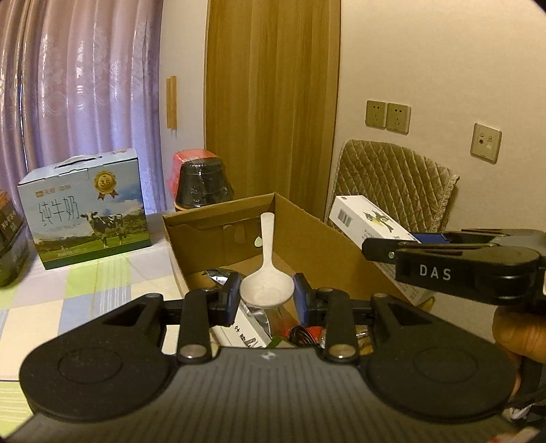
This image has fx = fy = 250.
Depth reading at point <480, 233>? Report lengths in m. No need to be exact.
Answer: 0.15
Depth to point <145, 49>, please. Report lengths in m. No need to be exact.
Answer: 1.02
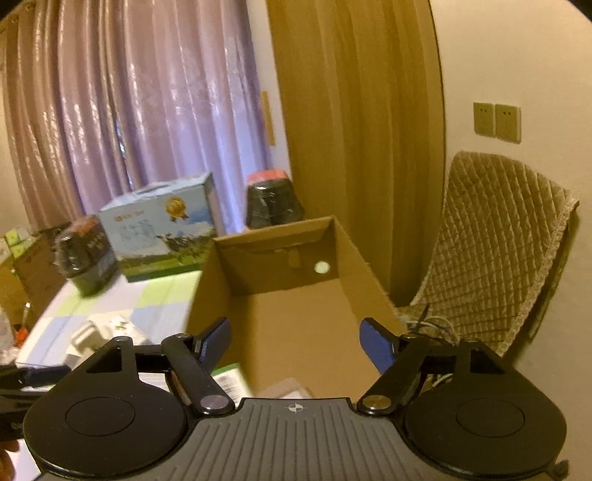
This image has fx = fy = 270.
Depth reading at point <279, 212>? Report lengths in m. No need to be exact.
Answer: 0.54
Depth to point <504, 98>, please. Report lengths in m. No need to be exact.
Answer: 0.44
